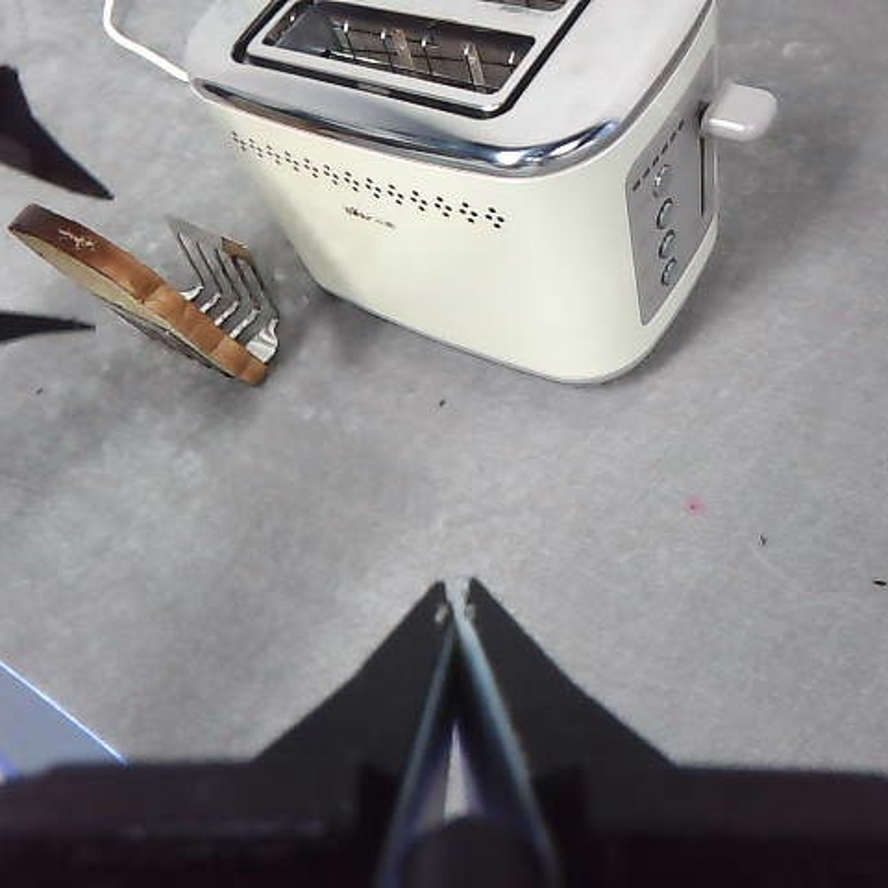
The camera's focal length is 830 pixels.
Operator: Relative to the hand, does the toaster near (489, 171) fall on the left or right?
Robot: right
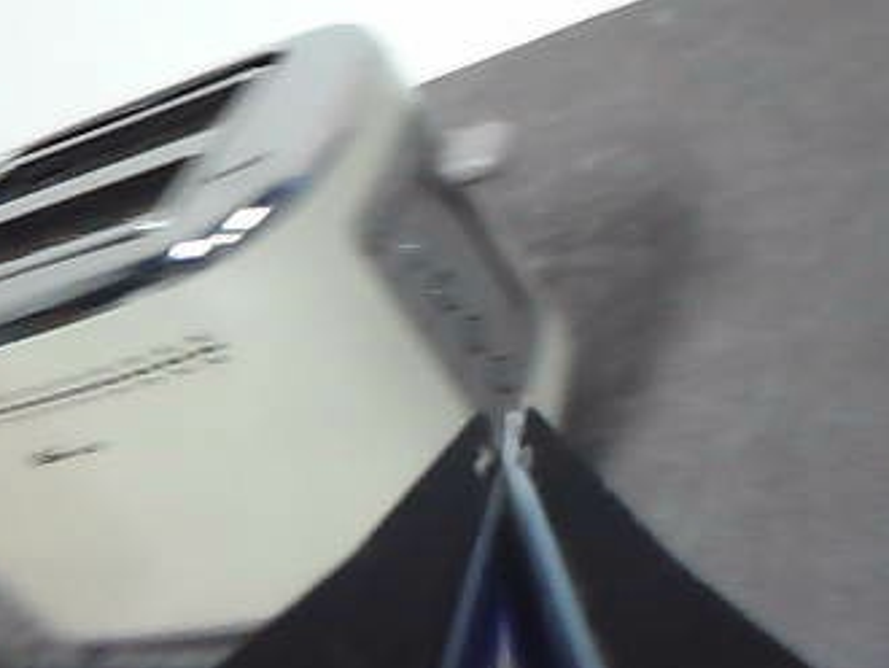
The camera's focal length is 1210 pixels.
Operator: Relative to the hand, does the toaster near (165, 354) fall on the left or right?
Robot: left
